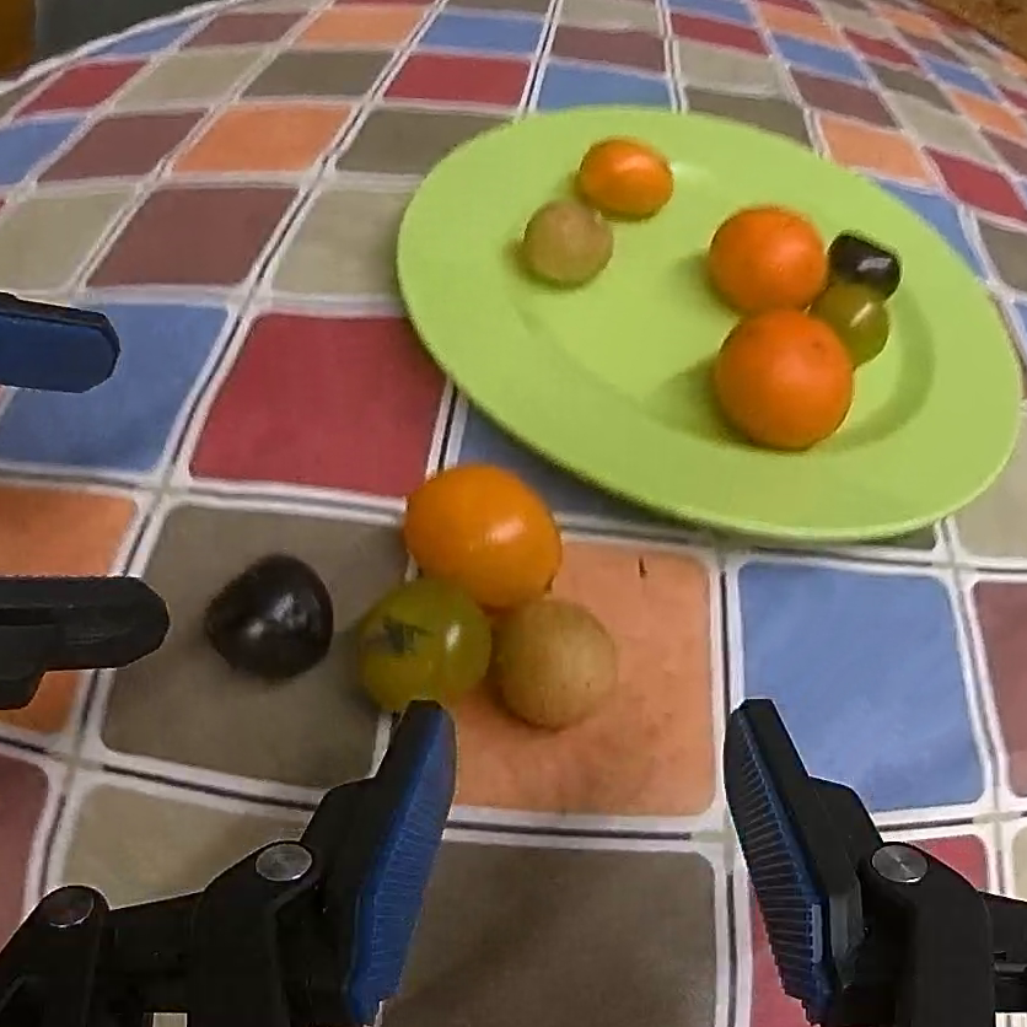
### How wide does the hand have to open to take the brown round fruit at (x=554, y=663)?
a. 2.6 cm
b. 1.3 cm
a

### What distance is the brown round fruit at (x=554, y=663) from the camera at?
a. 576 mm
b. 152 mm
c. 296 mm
b

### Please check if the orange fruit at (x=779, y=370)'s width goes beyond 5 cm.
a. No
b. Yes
a

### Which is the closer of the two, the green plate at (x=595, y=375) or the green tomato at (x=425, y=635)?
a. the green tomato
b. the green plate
a

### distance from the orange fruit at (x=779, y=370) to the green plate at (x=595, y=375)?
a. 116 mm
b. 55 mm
b

